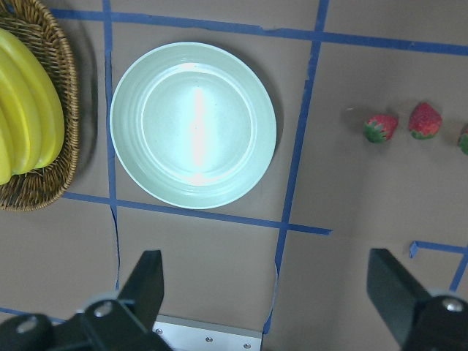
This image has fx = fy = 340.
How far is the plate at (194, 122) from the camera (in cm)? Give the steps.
True span ≈ 19.6 cm
Edge pixels: (193, 42), (193, 208)
Span in the image = 208 − 42 = 166 px
Depth = focal length × true span / span in the image = 340 × 19.6 / 166 = 40.1 cm
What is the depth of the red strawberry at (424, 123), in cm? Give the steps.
True span ≈ 3.2 cm
Edge pixels: (413, 112), (435, 134)
Span in the image = √((435 − 413)² + (134 − 112)²) = 31 px
Depth = focal length × true span / span in the image = 340 × 3.2 / 31 = 35.1 cm
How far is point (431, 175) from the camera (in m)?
0.41
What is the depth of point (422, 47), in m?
0.36
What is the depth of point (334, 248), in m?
0.46
